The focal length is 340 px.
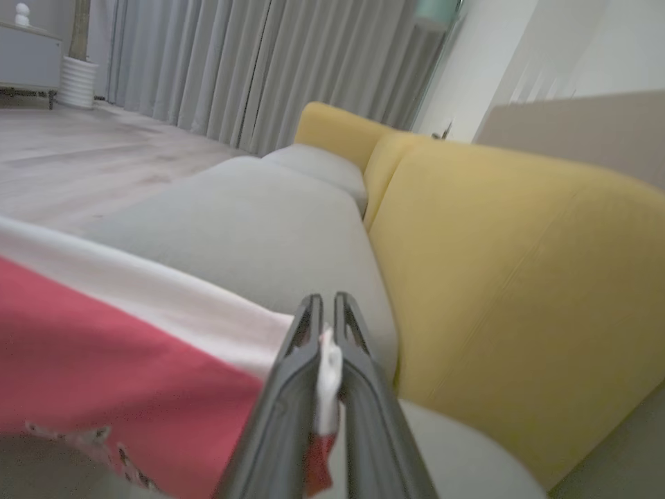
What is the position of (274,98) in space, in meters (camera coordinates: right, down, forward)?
(-0.556, -1.440, 3.376)

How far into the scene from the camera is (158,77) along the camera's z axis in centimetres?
334.2

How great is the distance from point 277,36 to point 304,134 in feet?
3.819

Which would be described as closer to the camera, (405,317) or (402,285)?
(405,317)

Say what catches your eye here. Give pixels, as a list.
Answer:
- garment [54, 333]

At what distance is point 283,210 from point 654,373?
75.1 cm

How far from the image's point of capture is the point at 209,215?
2.221ft

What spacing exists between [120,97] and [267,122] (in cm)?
148.2

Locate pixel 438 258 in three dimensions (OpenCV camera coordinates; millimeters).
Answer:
(190, 17, 615)

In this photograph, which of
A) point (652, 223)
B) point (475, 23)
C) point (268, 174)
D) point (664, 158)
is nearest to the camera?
point (652, 223)

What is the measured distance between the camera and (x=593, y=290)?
0.405 metres

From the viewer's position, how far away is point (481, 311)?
45.3cm

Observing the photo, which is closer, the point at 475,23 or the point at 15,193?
the point at 15,193

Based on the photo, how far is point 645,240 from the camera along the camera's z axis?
393mm

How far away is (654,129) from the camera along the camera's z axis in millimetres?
663

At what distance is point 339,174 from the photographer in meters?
1.893

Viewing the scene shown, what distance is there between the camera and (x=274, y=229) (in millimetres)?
720

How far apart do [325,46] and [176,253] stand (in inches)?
128.28
